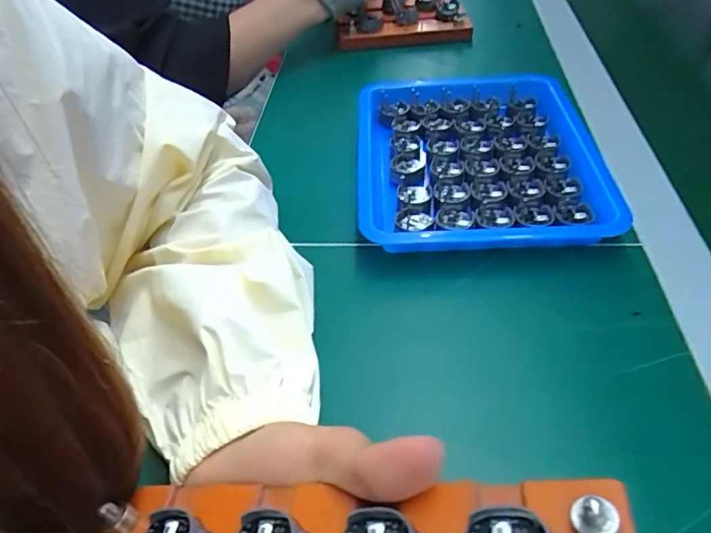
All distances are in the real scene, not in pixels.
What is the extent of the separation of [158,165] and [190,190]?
0.079 ft

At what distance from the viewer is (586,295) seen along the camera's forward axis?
32.2 cm

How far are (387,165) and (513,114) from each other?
12.7cm

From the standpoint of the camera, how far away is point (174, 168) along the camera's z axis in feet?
0.964

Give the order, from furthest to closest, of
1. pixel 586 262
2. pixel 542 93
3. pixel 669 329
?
1. pixel 542 93
2. pixel 586 262
3. pixel 669 329

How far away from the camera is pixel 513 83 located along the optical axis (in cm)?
46.4

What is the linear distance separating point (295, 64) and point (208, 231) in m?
0.353

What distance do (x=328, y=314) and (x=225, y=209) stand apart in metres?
0.094

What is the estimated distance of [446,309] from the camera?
1.085 feet

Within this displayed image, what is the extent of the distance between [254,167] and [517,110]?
245 millimetres

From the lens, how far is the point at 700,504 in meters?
0.235

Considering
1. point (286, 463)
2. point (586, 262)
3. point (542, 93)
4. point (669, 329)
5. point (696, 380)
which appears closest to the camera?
point (286, 463)

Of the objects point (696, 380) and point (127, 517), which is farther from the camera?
point (696, 380)

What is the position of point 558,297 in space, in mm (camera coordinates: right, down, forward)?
(126, 19, 327)

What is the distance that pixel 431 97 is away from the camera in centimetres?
46.4

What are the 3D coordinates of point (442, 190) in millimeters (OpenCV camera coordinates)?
(65, -57, 392)

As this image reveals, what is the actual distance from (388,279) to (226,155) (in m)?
0.131

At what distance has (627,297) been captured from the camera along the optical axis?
0.314m

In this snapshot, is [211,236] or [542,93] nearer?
[211,236]

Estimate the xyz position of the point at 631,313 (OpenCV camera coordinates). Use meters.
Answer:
(0.163, 0.028, 0.308)

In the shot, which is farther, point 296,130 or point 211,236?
point 296,130

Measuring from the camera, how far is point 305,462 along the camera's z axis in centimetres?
19.7

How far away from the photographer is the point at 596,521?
143 millimetres
